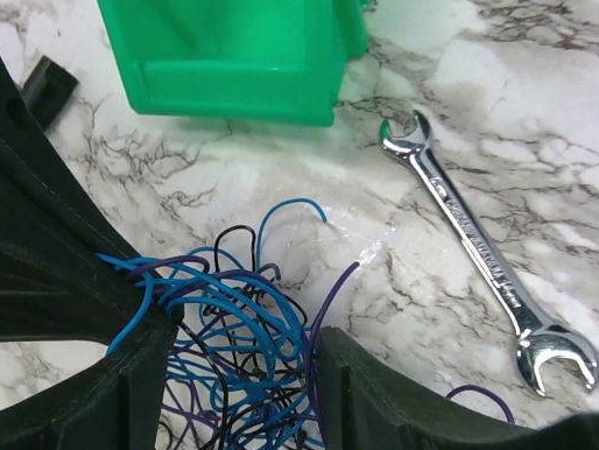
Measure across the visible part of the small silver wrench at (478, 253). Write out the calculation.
Physical span ≈ 13.5 cm
Endpoints: (383, 123), (555, 358)
Span in the image = sqrt((555 - 383)^2 + (358 - 123)^2) = 291 px
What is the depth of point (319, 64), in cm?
19.8
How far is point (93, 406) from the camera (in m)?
0.08
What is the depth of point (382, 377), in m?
0.10
